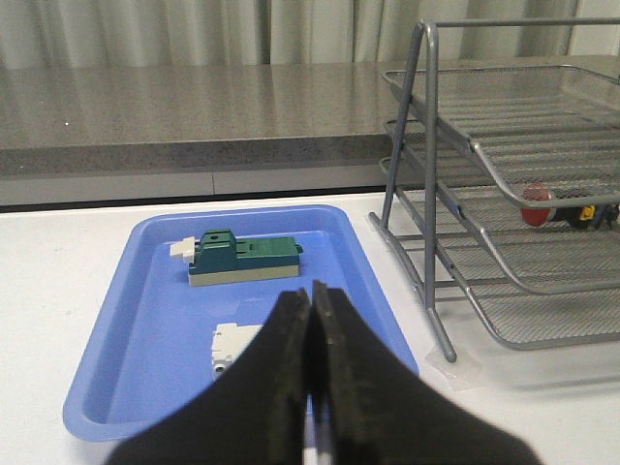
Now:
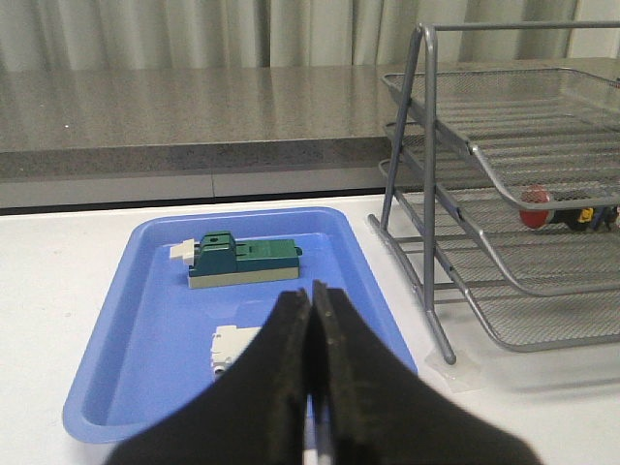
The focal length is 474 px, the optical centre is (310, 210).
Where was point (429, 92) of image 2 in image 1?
[430, 89]
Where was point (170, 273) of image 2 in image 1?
[171, 271]
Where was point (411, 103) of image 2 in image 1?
[412, 100]
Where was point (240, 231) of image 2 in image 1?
[240, 228]
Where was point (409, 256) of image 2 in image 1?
[410, 254]
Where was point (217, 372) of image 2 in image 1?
[217, 370]
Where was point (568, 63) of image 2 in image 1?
[569, 60]
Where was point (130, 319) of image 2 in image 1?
[130, 317]
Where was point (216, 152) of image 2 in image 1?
[216, 150]
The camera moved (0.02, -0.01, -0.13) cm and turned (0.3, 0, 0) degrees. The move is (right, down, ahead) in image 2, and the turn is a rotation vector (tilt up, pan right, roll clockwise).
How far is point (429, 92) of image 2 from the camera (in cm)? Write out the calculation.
Same point in image 1: (430, 89)
Lens distortion: small
Corrected for the turn = (430, 89) rotated by (-0.3, 0, 0) degrees = (430, 92)
Parallax in x = 430 - 429 = 1 px, too small to triangulate
Depth: about 41.2 cm
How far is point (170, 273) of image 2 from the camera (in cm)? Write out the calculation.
Same point in image 1: (171, 271)
Lens distortion: small
Corrected for the turn = (171, 271) rotated by (-0.3, 0, 0) degrees = (171, 274)
Parallax in x = 171 - 170 = 1 px, too small to triangulate
Depth: about 54.2 cm
